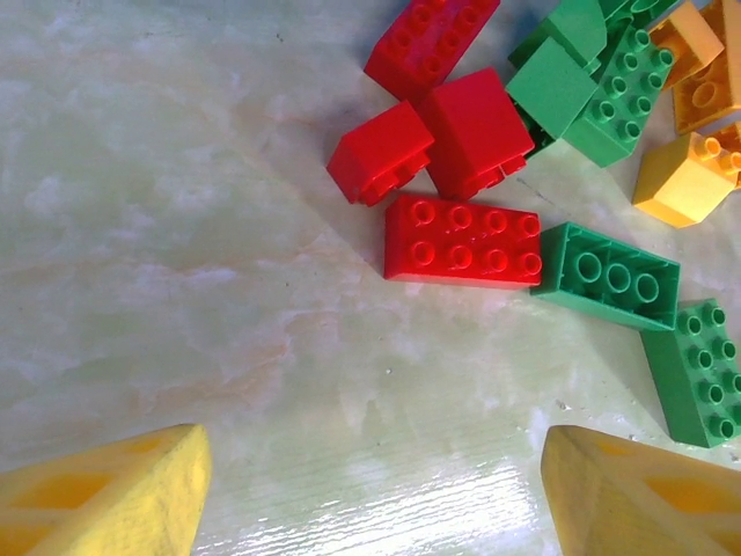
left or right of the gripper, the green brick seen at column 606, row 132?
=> Right, that's it.
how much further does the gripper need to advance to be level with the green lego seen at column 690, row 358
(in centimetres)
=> 9.6 cm forward.
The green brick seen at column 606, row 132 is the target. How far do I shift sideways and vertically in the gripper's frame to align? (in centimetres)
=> You'd move 10.7 cm to the right and 2.8 cm up.
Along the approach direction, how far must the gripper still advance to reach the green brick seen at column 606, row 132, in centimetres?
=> Around 15.3 cm forward.
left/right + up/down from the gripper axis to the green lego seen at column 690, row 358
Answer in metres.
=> Aligning the claw with the green lego seen at column 690, row 358 in the tool frame takes 0.144 m to the right and 0.061 m down.
